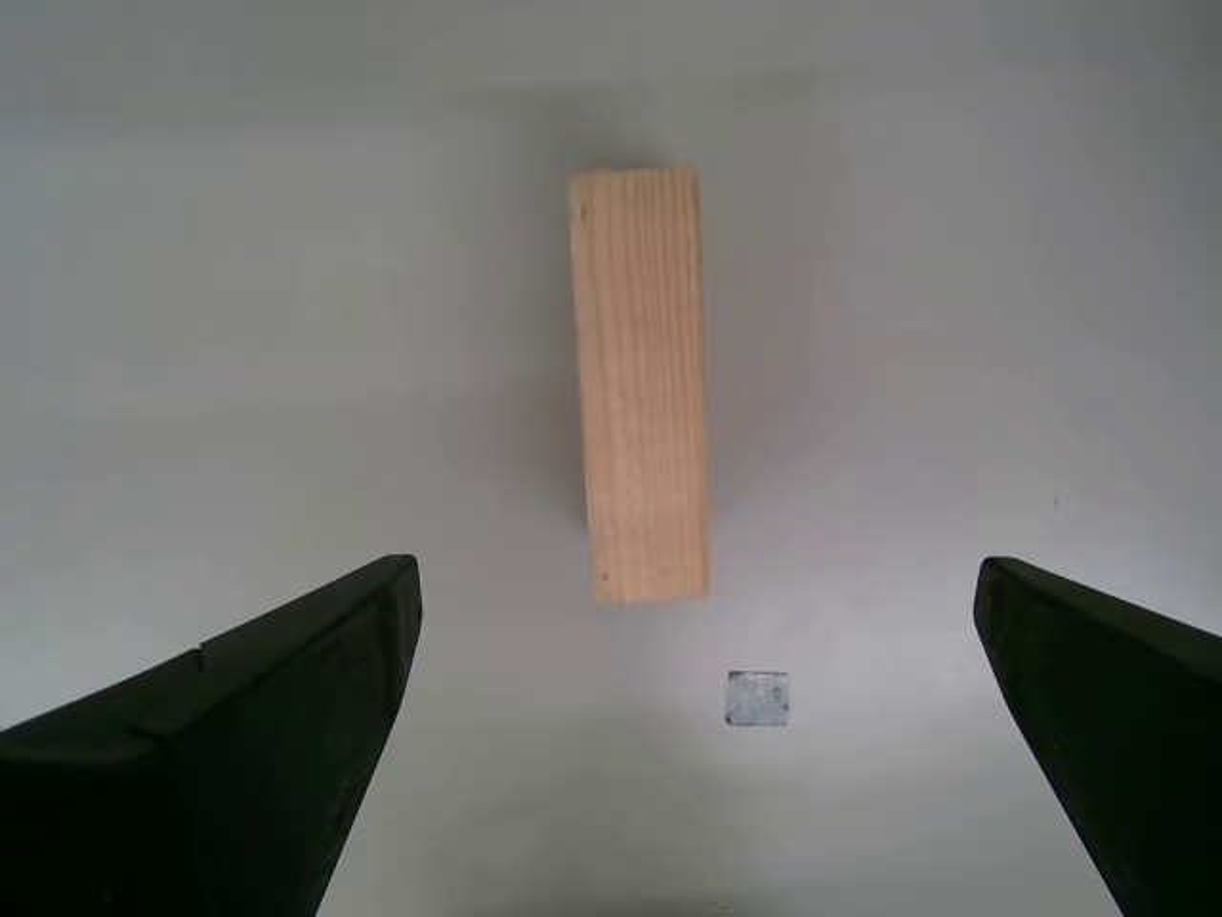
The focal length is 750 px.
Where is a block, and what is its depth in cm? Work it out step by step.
Position in the image: (634, 220)
Opposite edges: (632, 171), (654, 599)
Apparent size = √((654 − 632)² + (599 − 171)²) = 429 px
Actual size ≈ 12.0 cm
Depth = focal length × actual size ÷ apparent size = 750 × 12.0 ÷ 429 = 21.0 cm
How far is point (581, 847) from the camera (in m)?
0.310
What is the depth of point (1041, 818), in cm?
30.7
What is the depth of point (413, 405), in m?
0.274
